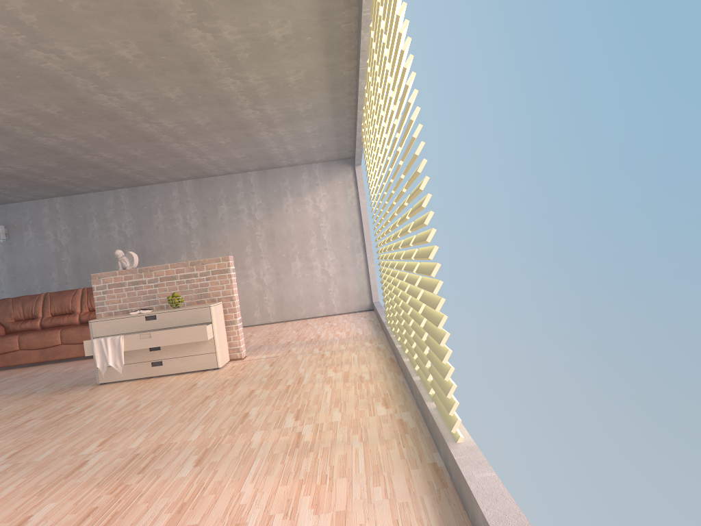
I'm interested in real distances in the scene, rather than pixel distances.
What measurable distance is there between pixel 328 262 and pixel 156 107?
4.67 meters

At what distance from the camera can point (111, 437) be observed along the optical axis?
11.8 ft

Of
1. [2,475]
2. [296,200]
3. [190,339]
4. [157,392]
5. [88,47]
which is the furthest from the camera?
[296,200]

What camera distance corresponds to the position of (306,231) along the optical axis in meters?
9.77

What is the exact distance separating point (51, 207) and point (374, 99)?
7.70 m

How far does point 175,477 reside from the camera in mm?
2700

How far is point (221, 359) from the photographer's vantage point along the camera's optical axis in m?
5.72

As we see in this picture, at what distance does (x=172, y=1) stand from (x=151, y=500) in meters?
2.69

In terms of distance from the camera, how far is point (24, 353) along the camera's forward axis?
26.4ft

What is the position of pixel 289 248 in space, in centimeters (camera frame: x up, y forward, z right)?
(24, 978, -99)

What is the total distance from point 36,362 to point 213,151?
3.65 meters

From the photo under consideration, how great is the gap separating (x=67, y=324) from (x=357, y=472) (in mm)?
7377

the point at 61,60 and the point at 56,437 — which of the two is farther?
the point at 61,60

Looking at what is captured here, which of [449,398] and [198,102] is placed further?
[198,102]

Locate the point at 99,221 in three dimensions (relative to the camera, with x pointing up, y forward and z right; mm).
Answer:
(667, 9771, -4038)

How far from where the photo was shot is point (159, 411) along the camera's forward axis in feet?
13.7

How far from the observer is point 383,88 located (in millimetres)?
3175

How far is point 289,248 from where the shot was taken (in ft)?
32.1

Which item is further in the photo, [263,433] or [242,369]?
[242,369]

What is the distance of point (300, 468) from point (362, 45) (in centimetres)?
292

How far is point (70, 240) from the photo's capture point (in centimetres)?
977

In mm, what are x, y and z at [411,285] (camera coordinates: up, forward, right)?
(-127, 3354, 335)

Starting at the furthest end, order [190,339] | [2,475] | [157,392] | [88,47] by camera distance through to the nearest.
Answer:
[190,339] > [157,392] > [88,47] > [2,475]
